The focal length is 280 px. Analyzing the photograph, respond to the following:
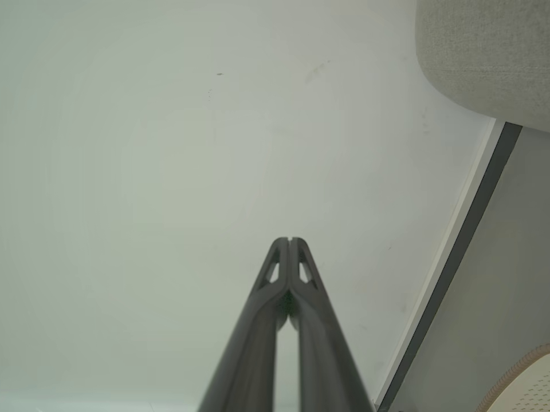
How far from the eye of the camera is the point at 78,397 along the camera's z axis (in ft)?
2.867

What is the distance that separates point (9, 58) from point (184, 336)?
2.283 ft

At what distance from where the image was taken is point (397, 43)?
469 millimetres

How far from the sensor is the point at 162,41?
48.1 cm

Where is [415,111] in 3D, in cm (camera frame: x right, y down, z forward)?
(25.9, -17.7, 51.0)

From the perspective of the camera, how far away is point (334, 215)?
1.958ft

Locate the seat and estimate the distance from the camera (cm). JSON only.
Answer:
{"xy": [546, 62], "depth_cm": 16.8}

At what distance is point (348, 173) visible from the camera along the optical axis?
1.835 feet

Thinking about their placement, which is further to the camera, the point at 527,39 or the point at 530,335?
the point at 530,335

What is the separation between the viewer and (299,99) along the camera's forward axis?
0.510 meters

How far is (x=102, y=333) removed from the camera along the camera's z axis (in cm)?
75.1

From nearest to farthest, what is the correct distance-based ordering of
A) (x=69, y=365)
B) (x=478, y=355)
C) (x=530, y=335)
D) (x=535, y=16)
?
(x=535, y=16)
(x=530, y=335)
(x=478, y=355)
(x=69, y=365)

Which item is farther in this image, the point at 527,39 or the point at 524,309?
the point at 524,309

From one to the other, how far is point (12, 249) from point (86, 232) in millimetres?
196

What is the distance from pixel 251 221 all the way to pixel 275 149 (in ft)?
0.535

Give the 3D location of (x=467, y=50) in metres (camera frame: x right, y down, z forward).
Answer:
(0.172, -0.140, 0.241)

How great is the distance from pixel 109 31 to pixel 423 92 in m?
0.543

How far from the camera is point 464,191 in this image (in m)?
0.567
